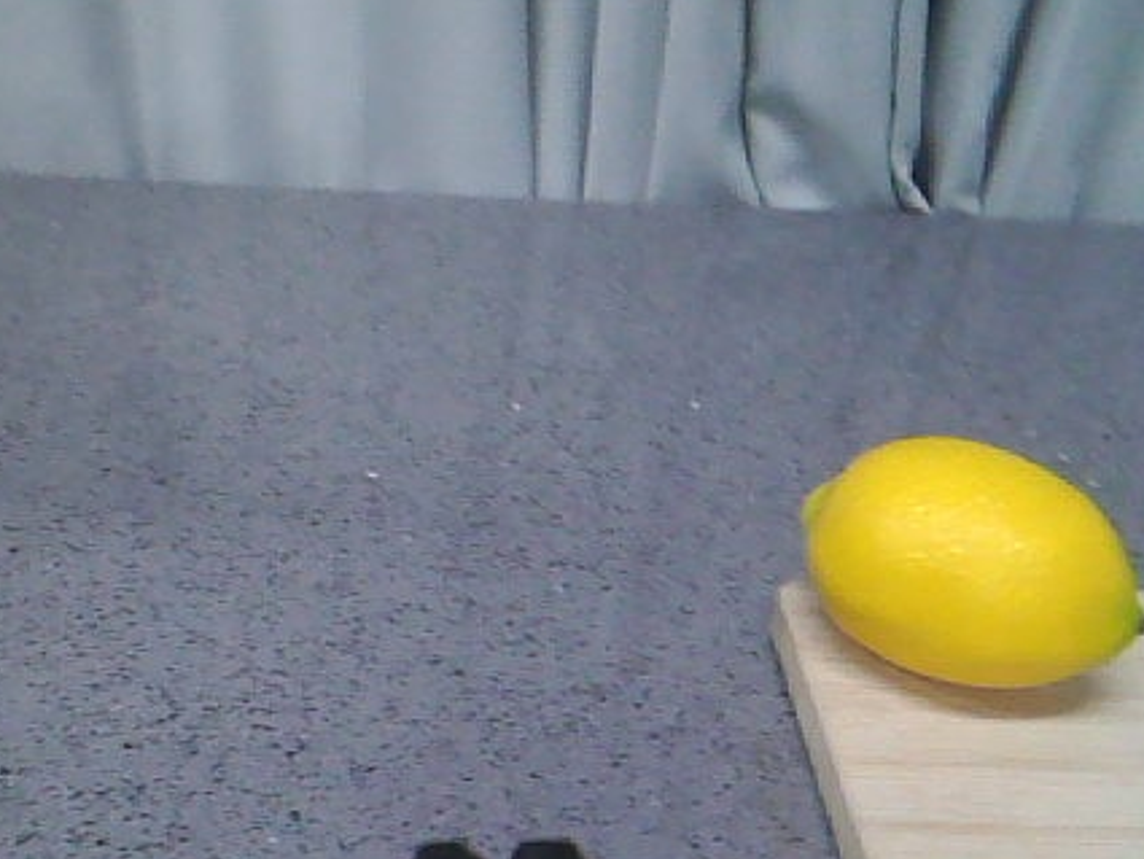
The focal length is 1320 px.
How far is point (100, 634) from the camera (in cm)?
40.2
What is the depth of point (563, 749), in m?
0.374
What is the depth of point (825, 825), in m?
0.358
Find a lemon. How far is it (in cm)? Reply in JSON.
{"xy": [973, 566], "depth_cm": 34.1}
